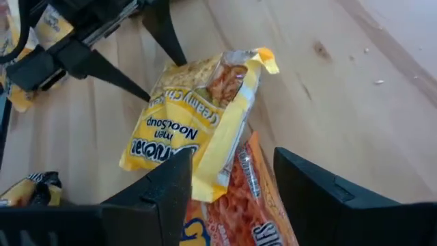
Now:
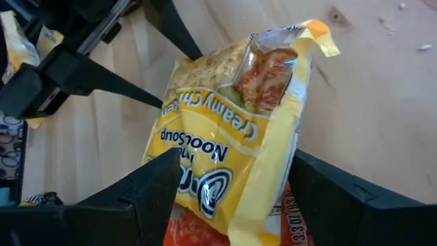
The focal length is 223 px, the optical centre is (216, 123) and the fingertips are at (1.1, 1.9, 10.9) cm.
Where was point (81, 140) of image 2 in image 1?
[75, 125]
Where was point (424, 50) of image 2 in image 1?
[379, 83]
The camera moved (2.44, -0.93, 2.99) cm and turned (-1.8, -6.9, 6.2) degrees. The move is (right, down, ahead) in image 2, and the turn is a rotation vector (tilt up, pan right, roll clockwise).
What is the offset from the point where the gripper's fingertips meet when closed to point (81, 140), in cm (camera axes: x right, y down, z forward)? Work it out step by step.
Match in image 1: (75, 125)
Lens distortion: small
Without the rotation = (75, 125) rotated by (1.8, 6.9, -6.2) degrees = (111, 131)
Parallax in x = 111 - 81 = 30 px
Pixels from centre = 111 - 216 = -105 px
Depth = (focal length * move right - pixels from centre * move ahead) / parallax = (223 * 2.44 - (-105) * 2.99) / 30 = (544.12 - (-313.95)) / 30 = 858.07 / 30 = 28.6 cm
Right of the camera ~ -17.6 cm
Down from the camera ~ 2.3 cm
From the fingertips = (right, down, depth) - fingertips = (-17.6, 2.3, 28.6) - (1.1, 1.9, 10.9) = (-18.7, 0.4, 17.7) cm
Is that point where the fingertips would close? no
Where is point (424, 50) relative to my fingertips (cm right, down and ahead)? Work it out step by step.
Match in image 1: (379, 83)
Lens distortion: small
Without the rotation = (379, 83) rotated by (1.8, 6.9, -6.2) degrees = (419, 50)
Parallax in x = 419 - 424 = -5 px, too small to triangulate
Depth by eye ~ 11.8 cm
Right of the camera = (x - centre x) * depth / focal length = (424 - 216) * 11.8 / 223 = 11.0 cm
Down from the camera = (y - centre y) * depth / focal length = (50 - 123) * 11.8 / 223 = -3.9 cm
From the fingertips = (right, down, depth) - fingertips = (11.0, -3.9, 11.8) - (1.1, 1.9, 10.9) = (9.9, -5.8, 0.9) cm
Is that point where the fingertips would close? no
